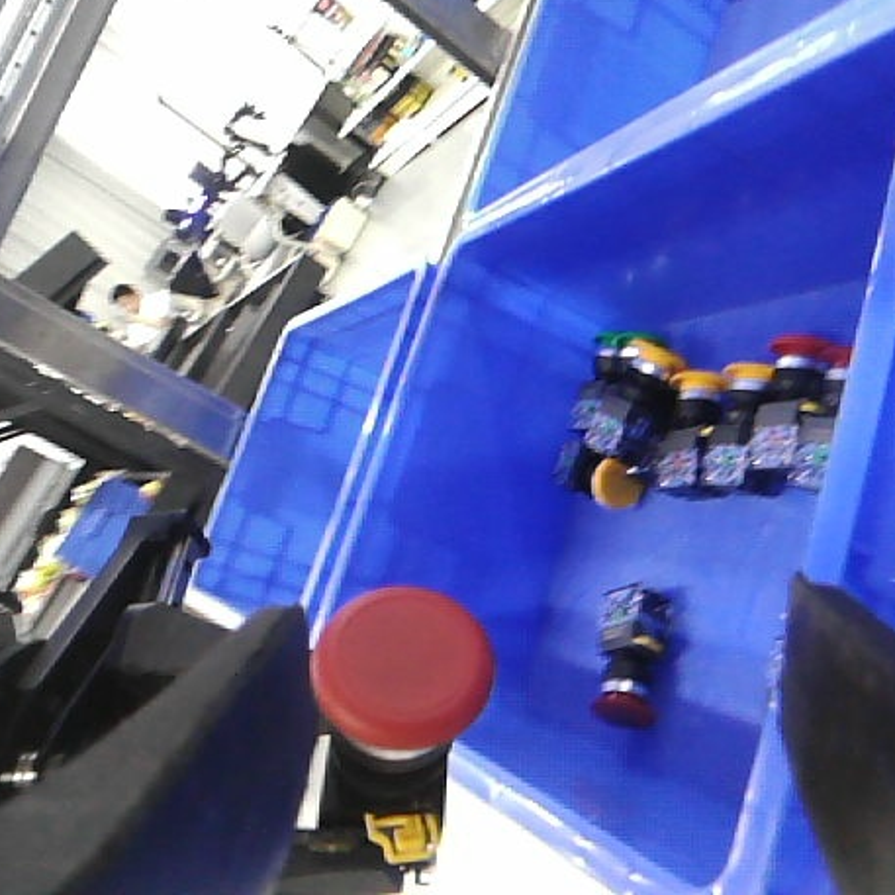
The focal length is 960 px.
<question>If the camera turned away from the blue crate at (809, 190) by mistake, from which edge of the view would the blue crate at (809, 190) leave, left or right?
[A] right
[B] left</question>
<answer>A</answer>
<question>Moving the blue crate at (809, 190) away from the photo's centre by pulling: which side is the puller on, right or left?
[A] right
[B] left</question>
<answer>A</answer>
